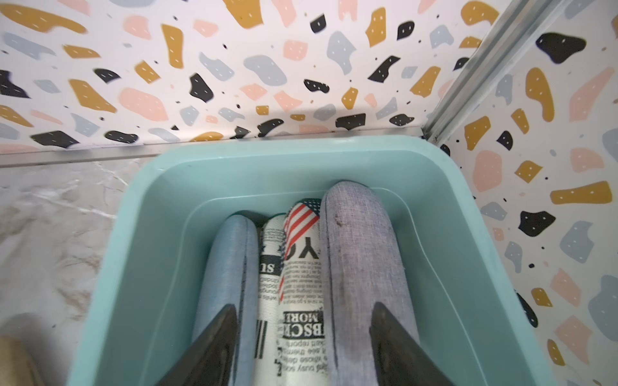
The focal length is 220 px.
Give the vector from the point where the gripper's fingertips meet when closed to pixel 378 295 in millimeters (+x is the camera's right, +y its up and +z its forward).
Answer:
(45, -9, 39)

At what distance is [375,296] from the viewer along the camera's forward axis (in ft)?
0.438

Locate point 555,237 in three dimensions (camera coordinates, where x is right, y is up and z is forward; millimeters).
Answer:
(308, -52, 265)

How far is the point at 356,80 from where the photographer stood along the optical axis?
0.316m

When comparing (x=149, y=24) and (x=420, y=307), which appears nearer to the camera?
(x=420, y=307)

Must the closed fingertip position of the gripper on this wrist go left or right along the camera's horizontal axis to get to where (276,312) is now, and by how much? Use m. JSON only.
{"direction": "left", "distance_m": 0.023}

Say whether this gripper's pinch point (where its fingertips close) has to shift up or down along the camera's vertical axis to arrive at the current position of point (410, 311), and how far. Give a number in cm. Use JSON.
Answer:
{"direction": "down", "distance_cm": 2.2}

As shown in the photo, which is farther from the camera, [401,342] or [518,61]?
[518,61]

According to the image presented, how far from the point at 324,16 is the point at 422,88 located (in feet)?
0.619

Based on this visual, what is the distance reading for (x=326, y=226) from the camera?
161 mm

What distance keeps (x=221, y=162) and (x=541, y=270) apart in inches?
16.03

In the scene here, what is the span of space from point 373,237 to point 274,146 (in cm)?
9.2

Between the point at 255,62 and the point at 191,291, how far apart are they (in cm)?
25.7

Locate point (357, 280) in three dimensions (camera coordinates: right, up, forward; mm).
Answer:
(33, -52, 137)

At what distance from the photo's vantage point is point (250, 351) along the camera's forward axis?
0.149m

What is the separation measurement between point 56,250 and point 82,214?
0.159 ft

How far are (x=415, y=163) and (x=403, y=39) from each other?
0.198m

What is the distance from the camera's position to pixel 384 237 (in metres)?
0.155

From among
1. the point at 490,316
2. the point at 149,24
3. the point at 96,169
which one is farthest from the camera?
the point at 96,169

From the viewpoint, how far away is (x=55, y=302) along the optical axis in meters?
0.258

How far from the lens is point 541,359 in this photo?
0.357ft

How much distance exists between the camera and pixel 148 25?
236 millimetres

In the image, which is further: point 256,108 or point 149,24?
point 256,108

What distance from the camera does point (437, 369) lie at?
0.201 ft

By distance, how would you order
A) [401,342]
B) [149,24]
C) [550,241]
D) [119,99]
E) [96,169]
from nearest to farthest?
[401,342]
[149,24]
[550,241]
[119,99]
[96,169]

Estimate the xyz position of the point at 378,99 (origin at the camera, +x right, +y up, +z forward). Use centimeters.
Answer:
(11.9, 14.0, 34.9)

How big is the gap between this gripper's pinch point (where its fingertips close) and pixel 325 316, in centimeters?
5.2
